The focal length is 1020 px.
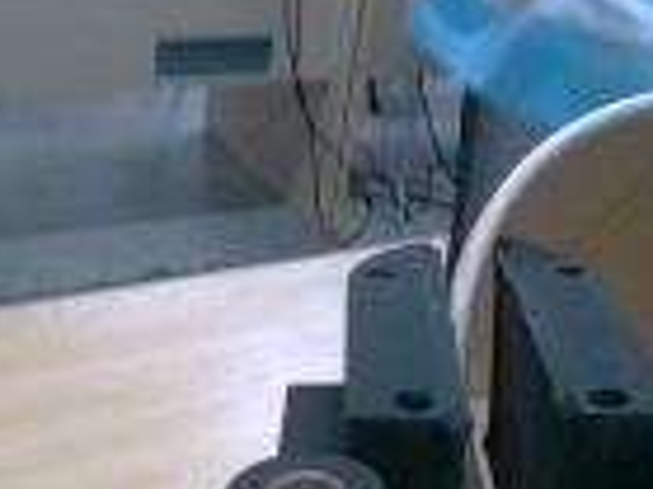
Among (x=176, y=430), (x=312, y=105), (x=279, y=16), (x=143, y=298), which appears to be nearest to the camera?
(x=176, y=430)

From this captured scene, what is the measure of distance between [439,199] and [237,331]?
1.667m

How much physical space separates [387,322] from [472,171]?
293 mm

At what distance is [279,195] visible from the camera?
2.172 meters

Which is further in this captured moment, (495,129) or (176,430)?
(176,430)

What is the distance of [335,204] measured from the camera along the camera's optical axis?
2005 millimetres

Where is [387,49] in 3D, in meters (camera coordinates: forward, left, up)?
(1.906, -0.115, 0.362)

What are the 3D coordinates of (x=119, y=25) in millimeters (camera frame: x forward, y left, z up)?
(1643, 327, 347)

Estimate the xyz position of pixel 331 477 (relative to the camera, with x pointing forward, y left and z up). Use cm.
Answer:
(7.2, 0.0, -1.6)

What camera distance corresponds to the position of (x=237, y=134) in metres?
2.299

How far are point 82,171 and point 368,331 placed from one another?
2137 mm

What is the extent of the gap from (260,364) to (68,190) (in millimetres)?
1595

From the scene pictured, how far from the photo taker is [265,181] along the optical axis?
222.6cm

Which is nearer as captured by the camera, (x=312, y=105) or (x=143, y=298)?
(x=143, y=298)

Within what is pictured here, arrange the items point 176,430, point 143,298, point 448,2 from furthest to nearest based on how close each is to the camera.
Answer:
point 143,298, point 176,430, point 448,2

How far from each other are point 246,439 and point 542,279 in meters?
0.421

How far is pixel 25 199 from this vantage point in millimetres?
2008

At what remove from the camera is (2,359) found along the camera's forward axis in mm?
539

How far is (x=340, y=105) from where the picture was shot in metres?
1.915

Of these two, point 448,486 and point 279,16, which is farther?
point 279,16

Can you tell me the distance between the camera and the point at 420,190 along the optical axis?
7.421 feet

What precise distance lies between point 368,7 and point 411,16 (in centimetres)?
154.8

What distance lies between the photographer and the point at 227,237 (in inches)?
78.49
